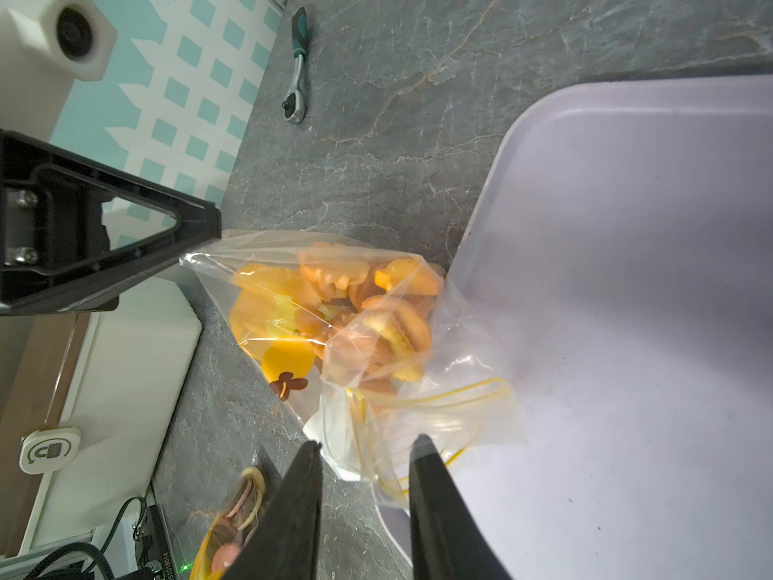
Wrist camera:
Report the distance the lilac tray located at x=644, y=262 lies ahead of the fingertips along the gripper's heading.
8.0 cm
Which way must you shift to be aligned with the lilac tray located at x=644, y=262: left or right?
right
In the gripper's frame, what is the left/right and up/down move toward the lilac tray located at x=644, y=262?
right by 13.4 cm, up by 2.6 cm
